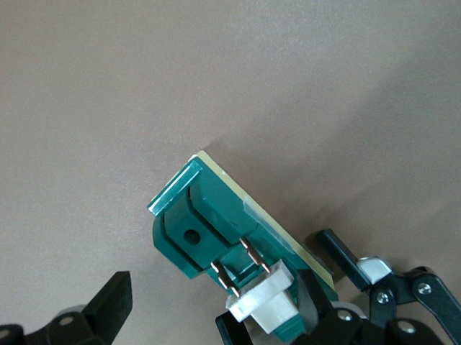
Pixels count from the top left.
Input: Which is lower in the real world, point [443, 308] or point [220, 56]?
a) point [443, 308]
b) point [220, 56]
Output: b) point [220, 56]
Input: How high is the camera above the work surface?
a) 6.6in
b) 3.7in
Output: a) 6.6in
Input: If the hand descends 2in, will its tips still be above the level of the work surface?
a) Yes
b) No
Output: b) No
